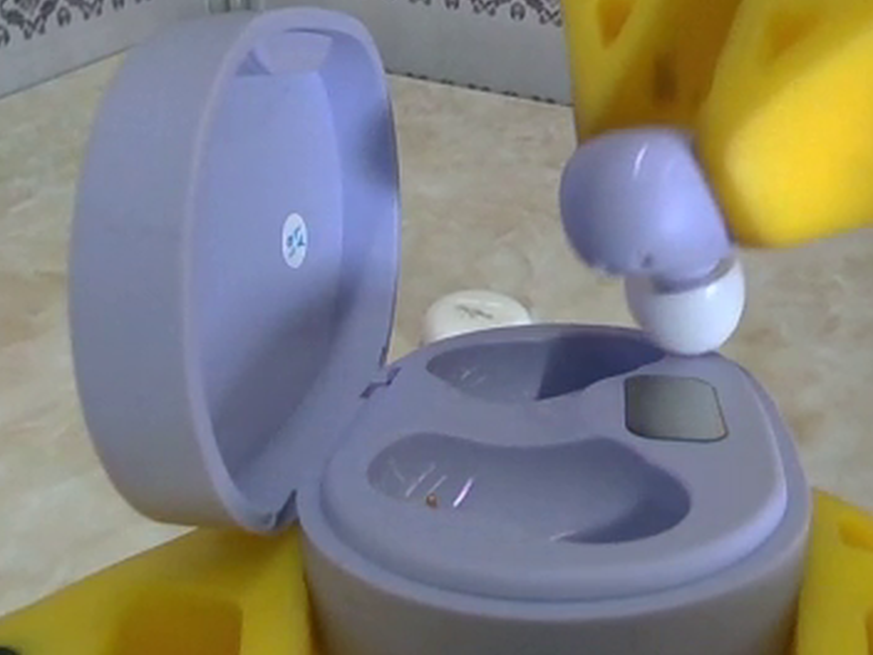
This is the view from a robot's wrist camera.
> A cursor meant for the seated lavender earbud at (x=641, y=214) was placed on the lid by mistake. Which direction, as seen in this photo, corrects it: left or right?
right
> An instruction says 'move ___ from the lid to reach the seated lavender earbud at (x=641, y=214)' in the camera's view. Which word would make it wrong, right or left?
left
